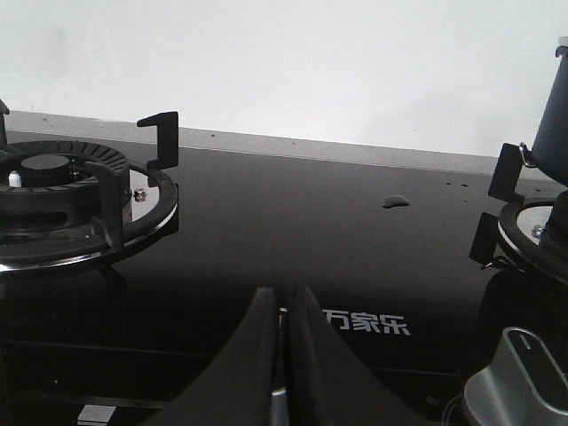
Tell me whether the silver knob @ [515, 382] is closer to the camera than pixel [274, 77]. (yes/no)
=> yes
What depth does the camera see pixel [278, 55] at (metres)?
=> 0.520
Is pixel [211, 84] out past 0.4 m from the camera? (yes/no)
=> yes
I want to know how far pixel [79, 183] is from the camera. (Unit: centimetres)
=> 28.6
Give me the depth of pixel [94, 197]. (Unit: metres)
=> 0.285
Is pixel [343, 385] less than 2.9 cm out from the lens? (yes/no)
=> no
